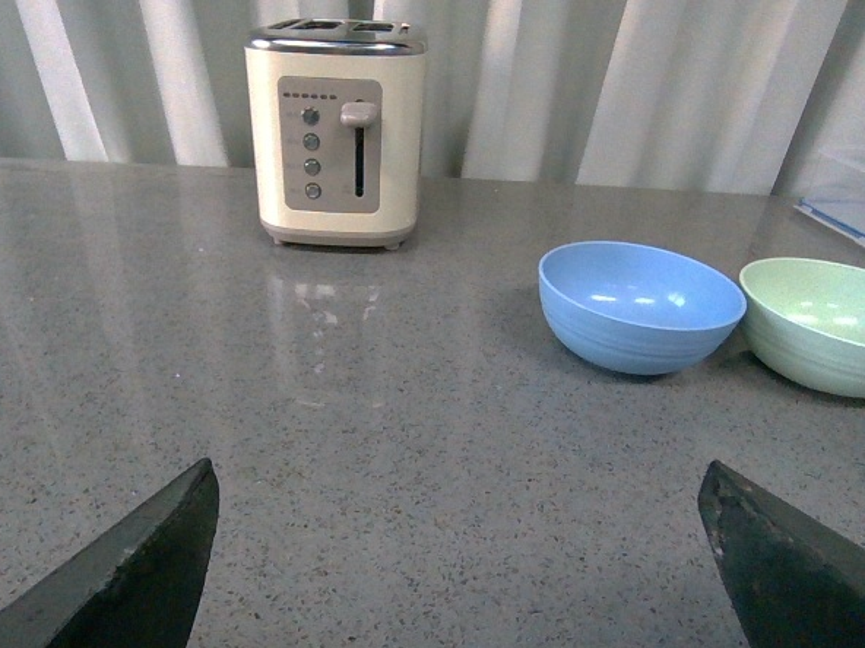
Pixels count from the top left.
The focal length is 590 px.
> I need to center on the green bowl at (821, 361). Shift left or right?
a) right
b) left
a
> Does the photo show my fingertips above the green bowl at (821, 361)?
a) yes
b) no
b
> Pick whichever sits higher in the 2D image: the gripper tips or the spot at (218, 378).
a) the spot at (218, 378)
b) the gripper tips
a
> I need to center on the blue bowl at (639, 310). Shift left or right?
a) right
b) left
a
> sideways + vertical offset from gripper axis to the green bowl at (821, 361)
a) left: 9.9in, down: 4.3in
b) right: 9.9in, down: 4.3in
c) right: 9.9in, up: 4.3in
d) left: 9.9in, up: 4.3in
b
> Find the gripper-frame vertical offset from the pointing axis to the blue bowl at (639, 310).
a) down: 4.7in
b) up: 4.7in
a
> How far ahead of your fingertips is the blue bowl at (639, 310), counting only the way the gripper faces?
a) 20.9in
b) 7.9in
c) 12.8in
c
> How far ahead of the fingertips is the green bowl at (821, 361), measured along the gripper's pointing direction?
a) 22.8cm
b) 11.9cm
a
